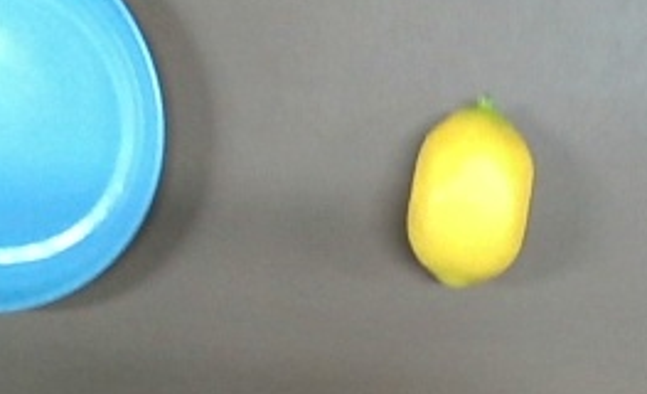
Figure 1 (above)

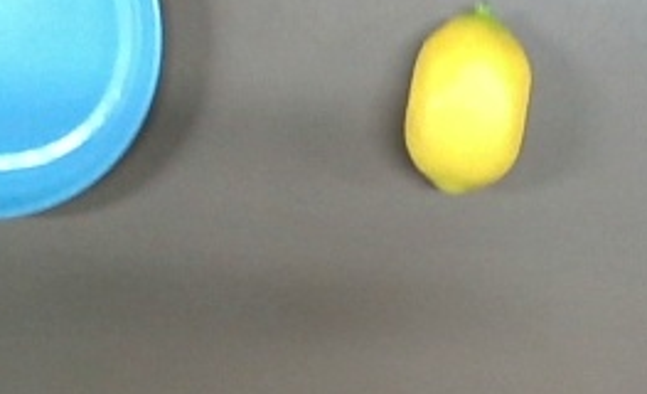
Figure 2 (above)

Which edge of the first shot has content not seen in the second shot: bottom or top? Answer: top
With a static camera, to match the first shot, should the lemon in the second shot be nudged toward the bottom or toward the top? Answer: toward the bottom
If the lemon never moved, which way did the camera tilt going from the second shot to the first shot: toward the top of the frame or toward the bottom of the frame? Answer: toward the top of the frame
